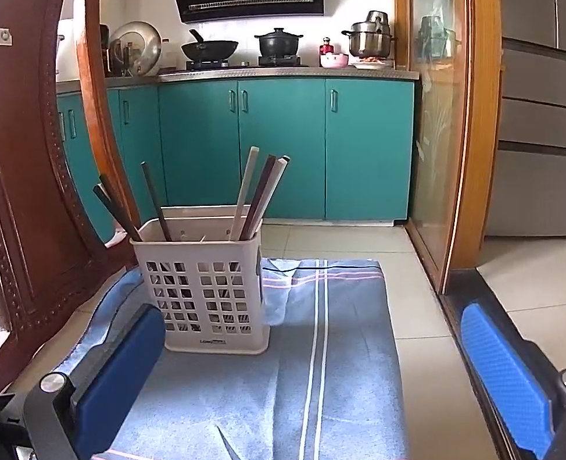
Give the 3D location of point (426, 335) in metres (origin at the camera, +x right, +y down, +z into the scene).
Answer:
(0.475, 0.364, 1.103)

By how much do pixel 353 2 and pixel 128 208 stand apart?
6.728 feet

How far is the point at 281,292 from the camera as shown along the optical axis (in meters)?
0.564

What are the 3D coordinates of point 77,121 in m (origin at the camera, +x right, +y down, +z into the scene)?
(-0.759, -0.375, 1.111)

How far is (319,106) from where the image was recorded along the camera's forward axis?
65.68 inches

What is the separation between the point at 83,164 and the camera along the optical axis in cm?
117.9

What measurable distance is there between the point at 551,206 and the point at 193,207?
6.384 ft

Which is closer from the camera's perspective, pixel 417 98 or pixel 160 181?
pixel 417 98

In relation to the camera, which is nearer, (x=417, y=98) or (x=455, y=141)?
(x=455, y=141)

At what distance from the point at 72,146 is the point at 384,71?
141.9 centimetres

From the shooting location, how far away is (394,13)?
188.3 centimetres

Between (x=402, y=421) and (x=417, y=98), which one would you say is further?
(x=417, y=98)

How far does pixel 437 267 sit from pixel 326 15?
165.6 cm

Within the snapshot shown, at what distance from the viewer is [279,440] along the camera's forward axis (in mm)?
313

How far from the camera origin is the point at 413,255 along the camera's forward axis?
159.6 centimetres

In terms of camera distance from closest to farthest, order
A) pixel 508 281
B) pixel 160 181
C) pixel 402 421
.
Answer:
pixel 402 421, pixel 508 281, pixel 160 181

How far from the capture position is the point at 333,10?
193.2cm

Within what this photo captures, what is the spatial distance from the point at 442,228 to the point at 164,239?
113.0 centimetres

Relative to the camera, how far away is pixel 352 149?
5.696ft

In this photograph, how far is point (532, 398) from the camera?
0.206 ft

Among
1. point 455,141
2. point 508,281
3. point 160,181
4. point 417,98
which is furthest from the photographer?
point 160,181

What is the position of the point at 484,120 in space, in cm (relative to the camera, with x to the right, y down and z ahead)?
(75.8, -40.7, 115.4)

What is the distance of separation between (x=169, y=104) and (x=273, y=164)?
1.650 m
